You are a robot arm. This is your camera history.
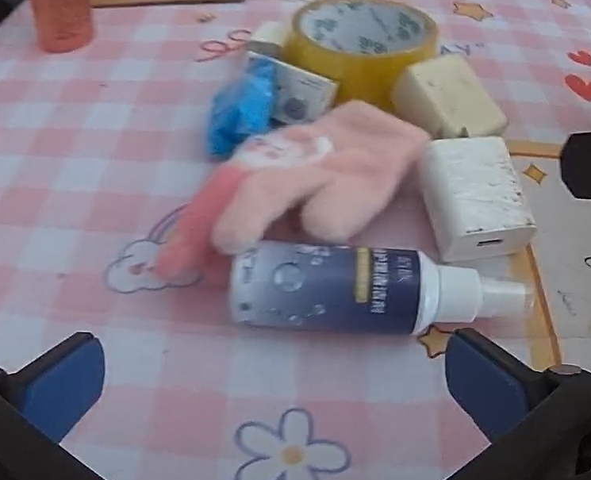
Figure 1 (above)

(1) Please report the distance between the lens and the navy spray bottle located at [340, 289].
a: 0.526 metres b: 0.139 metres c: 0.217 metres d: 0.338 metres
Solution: c
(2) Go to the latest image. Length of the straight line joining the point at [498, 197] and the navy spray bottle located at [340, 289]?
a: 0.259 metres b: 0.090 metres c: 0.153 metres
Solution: b
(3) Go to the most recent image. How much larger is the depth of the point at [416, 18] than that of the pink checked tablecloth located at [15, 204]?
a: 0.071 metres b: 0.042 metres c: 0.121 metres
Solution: a
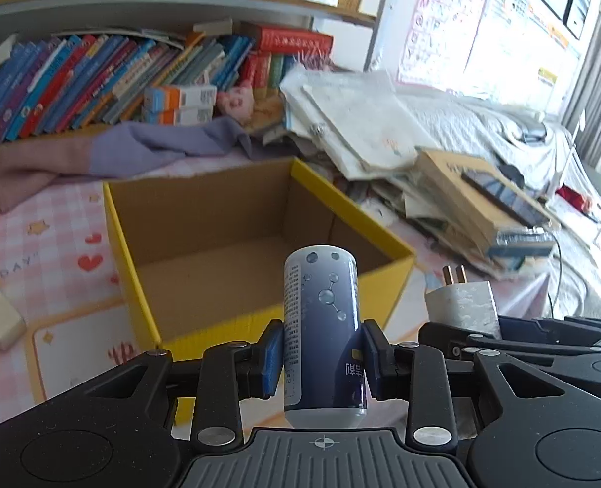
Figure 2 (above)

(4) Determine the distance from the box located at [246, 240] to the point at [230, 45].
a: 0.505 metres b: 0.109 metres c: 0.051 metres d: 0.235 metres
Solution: a
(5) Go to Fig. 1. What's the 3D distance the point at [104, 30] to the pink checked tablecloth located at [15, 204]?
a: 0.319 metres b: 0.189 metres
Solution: b
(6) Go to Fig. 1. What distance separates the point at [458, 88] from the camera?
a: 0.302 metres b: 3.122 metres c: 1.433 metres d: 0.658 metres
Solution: a
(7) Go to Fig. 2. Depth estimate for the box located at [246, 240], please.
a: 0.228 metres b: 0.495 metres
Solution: b
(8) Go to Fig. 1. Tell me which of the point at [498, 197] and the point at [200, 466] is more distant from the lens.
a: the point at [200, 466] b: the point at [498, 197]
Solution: b
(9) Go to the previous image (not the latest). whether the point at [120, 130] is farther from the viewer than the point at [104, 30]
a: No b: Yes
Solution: a
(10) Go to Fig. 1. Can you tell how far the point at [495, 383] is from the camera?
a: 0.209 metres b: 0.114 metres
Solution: b
